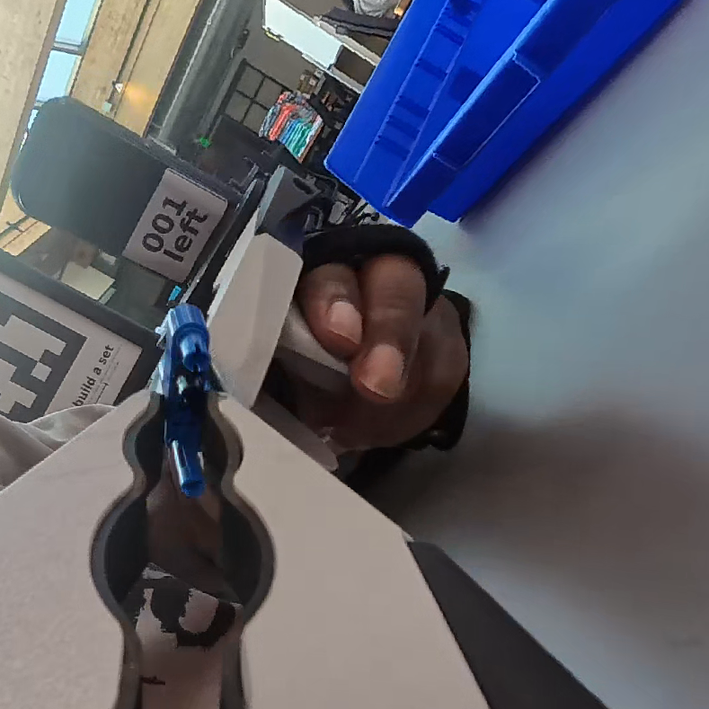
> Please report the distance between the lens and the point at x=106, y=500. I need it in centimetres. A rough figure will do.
9 centimetres
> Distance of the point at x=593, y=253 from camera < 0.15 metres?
no
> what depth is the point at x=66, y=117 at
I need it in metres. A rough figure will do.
0.26 metres
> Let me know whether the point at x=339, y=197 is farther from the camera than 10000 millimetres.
no
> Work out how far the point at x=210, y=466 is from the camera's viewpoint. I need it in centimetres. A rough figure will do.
12 centimetres
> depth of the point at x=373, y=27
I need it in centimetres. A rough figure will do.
313 centimetres
